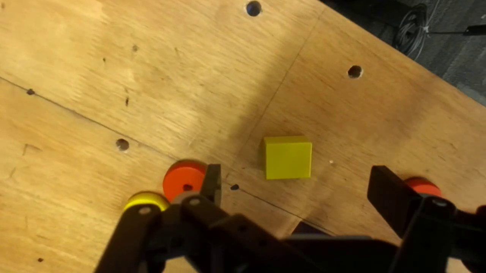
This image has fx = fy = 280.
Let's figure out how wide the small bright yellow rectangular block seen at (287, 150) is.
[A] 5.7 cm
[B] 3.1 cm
B
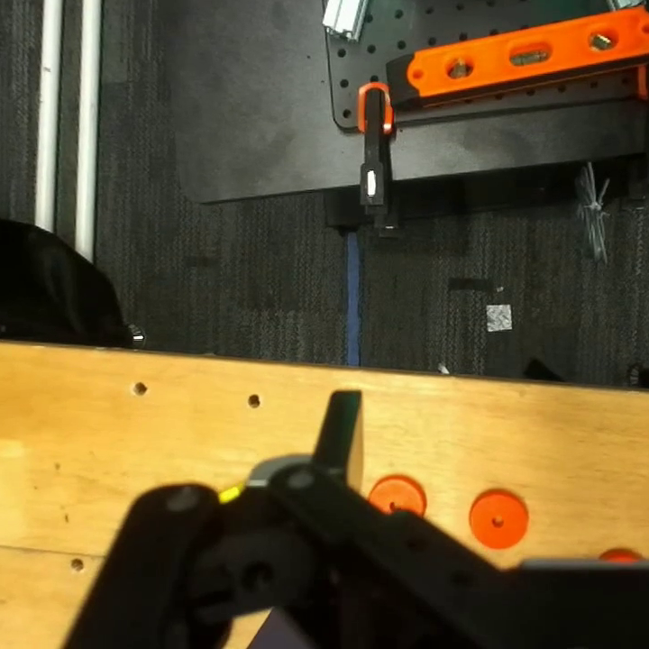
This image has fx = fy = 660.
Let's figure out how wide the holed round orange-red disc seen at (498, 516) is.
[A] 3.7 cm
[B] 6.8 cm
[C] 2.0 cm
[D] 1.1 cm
A
